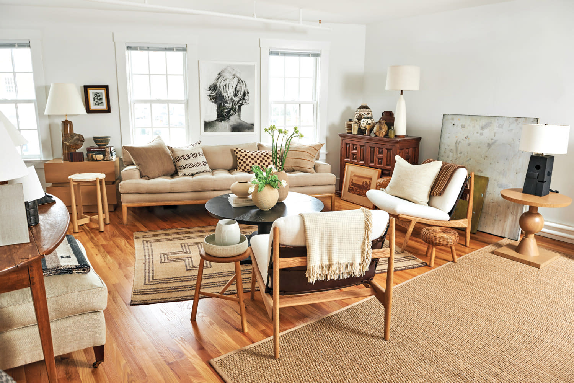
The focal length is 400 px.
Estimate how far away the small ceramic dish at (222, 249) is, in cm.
233.6
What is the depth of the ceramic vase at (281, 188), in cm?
354.3
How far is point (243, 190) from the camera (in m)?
3.475
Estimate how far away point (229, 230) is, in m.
2.404
